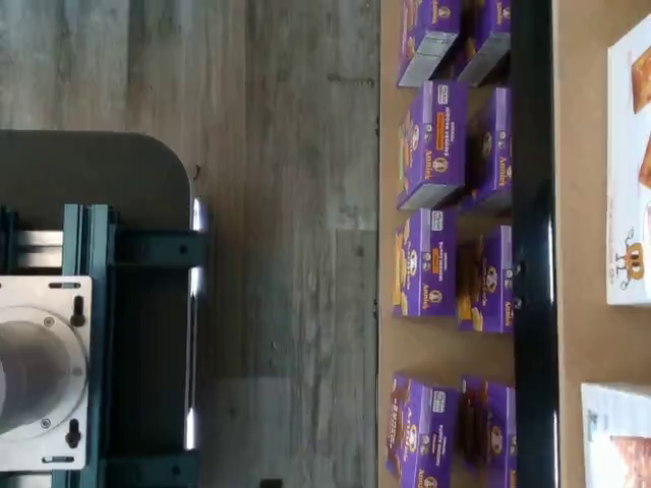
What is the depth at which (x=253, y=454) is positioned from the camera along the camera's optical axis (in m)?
0.99

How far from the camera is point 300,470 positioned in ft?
3.27

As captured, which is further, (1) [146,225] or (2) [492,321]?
(2) [492,321]

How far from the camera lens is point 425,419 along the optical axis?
758mm

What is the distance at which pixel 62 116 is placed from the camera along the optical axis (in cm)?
103.1

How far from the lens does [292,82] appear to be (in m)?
1.07

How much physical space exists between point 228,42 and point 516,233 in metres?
0.83

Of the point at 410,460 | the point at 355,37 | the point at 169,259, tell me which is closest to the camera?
the point at 169,259

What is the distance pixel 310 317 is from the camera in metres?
1.03

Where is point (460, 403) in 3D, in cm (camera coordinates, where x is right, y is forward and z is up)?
(19.1, 93.4, -22.5)

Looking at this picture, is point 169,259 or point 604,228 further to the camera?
point 169,259

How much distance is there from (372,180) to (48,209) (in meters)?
0.54

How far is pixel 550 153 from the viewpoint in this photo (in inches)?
13.36

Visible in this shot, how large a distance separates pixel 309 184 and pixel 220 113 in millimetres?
195

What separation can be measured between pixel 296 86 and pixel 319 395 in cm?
52.9

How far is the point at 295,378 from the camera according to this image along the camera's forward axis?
1014 mm

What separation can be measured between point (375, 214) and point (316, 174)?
12.2 cm

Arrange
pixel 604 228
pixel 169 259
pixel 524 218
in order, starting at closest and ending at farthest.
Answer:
1. pixel 604 228
2. pixel 524 218
3. pixel 169 259

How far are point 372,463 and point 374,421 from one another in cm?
6.6

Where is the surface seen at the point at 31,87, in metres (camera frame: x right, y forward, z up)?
(-0.507, 1.033, 0.279)

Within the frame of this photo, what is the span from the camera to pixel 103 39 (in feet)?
3.45

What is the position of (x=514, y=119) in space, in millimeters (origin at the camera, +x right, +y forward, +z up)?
(114, 391, 86)
